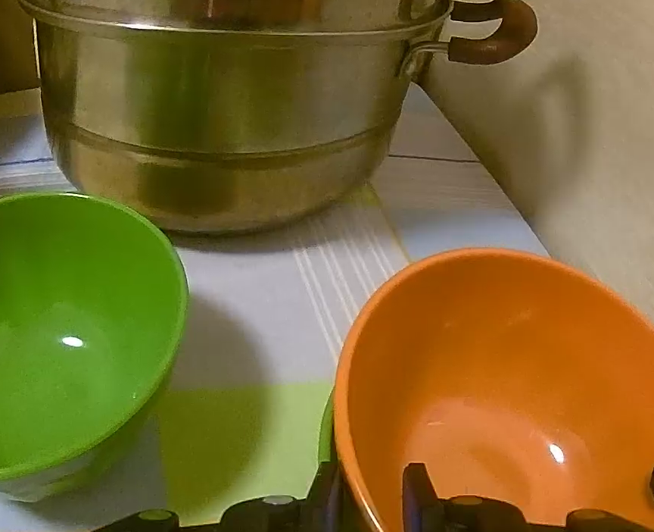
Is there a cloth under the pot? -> Yes, a patterned tablecloth.
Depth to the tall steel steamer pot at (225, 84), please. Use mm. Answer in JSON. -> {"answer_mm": 278}
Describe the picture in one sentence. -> A steel pot with a brown handle stands on a patterned tablecloth behind a green bowl and an orange bowl, with black gripper parts at the bottom edge.
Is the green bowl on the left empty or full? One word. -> Empty
